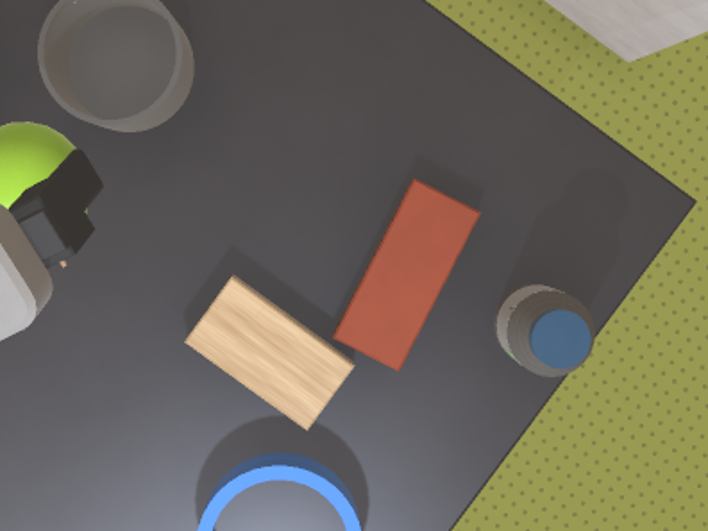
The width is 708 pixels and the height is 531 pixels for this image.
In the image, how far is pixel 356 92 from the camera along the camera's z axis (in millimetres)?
977

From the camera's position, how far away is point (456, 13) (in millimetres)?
1808

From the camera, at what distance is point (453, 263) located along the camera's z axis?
96.2 centimetres

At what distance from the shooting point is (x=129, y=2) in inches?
37.42

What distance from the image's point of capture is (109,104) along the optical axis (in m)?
0.970

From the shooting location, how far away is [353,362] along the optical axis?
0.976 meters

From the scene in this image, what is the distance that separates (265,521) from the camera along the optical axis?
0.986 meters
